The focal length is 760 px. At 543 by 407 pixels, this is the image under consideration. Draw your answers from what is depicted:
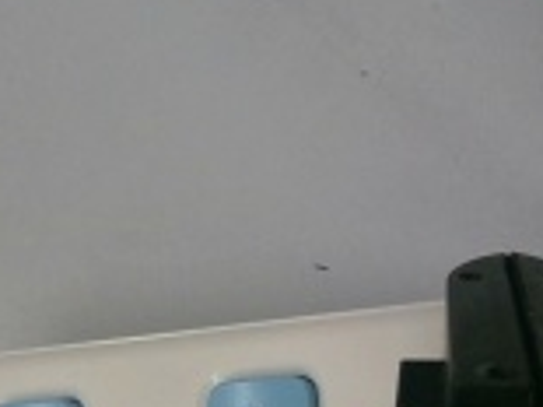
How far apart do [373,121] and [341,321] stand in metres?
0.06

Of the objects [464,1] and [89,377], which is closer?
[89,377]

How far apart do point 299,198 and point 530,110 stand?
0.05 metres

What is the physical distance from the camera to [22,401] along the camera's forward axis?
0.463 feet

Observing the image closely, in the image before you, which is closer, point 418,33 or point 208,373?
point 208,373

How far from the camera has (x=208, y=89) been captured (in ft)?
0.61

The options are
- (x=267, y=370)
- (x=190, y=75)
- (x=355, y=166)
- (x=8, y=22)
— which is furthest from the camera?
(x=8, y=22)

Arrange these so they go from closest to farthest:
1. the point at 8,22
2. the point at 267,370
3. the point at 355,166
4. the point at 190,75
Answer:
the point at 267,370, the point at 355,166, the point at 190,75, the point at 8,22

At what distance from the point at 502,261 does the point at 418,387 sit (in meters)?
0.03

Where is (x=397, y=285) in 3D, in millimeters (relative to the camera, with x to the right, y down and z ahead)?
(25, 16, 149)

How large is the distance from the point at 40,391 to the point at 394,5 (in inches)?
4.24

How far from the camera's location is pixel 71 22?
0.21 meters

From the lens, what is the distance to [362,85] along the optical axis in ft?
0.56

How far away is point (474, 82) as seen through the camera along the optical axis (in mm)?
158

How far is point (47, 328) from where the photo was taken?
183mm

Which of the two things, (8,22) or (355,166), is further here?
(8,22)

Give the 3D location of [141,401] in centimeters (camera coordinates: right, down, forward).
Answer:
(-2.1, 3.3, 13.1)

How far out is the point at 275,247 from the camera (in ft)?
0.54

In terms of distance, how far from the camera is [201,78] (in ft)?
0.62

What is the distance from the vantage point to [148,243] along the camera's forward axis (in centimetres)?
17.9

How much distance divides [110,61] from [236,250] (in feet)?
0.21

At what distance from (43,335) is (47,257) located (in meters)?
0.02

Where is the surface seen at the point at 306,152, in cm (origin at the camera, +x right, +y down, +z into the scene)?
(0.8, -1.1, 17.0)
